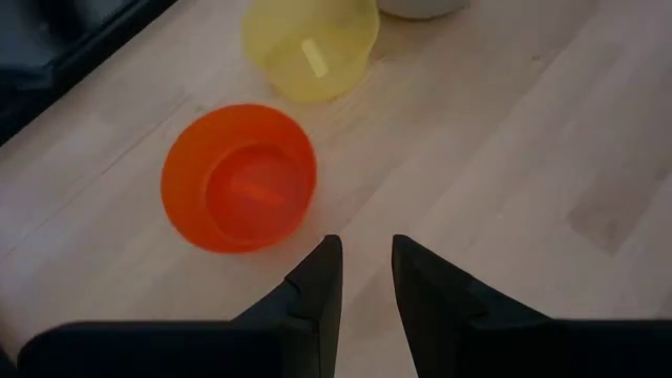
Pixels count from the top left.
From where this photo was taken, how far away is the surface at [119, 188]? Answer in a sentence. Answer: The camera is separated from the surface at [119, 188] by 0.30 m.
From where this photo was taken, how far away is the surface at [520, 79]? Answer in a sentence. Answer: The camera is separated from the surface at [520, 79] by 0.33 m.
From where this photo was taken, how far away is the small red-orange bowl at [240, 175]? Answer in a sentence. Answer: The camera is separated from the small red-orange bowl at [240, 175] by 0.30 m.
